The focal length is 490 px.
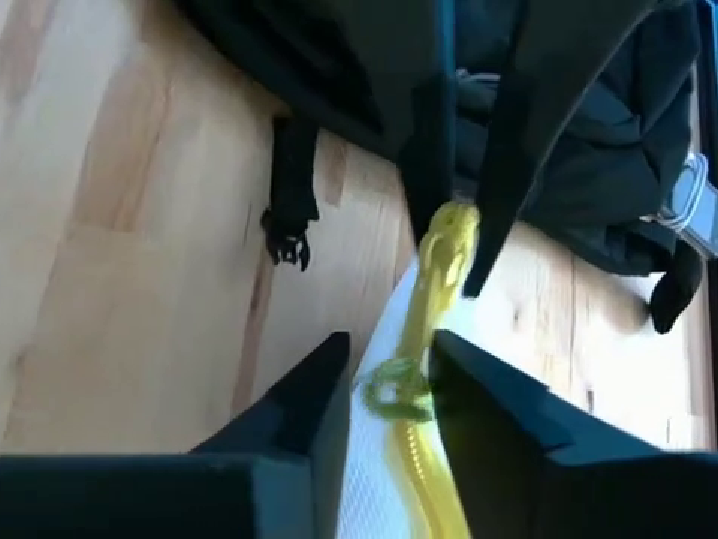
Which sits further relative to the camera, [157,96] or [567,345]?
[567,345]

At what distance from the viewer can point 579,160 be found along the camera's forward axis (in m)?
0.34

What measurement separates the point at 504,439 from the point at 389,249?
0.775 ft

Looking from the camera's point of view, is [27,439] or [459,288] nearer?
[459,288]

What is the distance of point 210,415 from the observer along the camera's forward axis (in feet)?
0.75

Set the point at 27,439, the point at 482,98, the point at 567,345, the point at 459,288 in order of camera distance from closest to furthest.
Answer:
the point at 459,288, the point at 27,439, the point at 482,98, the point at 567,345

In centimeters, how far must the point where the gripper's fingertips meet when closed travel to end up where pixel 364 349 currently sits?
17.4

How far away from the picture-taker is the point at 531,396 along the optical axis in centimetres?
7.2

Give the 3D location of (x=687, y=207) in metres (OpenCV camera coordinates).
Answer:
(0.303, -0.057, 0.451)

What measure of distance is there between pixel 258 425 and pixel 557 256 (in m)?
0.37

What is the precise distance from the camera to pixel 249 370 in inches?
9.56

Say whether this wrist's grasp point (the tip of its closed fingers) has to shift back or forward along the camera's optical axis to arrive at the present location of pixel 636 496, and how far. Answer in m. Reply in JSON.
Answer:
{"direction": "back", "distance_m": 0.066}

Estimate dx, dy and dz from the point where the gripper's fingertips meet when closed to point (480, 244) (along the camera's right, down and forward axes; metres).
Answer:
(0.021, -0.024, 0.005)

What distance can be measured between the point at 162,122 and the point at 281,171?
65 mm

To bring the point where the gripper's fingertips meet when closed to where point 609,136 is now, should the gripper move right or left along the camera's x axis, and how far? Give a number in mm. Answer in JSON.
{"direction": "right", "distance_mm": 168}

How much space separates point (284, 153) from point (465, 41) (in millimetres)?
149

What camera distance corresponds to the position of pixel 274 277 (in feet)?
0.84

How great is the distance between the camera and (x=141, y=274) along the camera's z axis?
8.75 inches

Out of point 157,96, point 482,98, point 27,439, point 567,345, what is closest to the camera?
point 27,439

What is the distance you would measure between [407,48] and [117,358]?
0.606 ft

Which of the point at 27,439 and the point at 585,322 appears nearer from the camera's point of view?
the point at 27,439

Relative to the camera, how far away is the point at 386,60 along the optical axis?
0.10m

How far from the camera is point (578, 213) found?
0.36 metres

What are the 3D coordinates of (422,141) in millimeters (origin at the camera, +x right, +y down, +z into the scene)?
(14, -28, 105)

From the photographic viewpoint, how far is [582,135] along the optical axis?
13.28 inches

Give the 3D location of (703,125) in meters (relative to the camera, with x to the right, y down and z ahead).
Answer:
(0.403, -0.169, 0.571)

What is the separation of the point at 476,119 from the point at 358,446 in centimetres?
20.9
